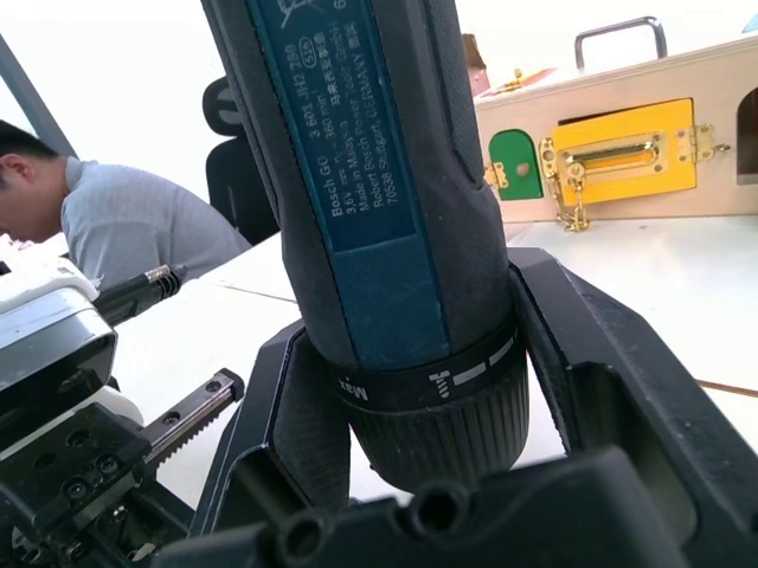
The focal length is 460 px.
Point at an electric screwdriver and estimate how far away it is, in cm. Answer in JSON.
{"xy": [351, 91], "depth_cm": 5.8}
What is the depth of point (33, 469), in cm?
11.9
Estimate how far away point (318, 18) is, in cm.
5.6
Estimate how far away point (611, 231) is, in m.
0.387
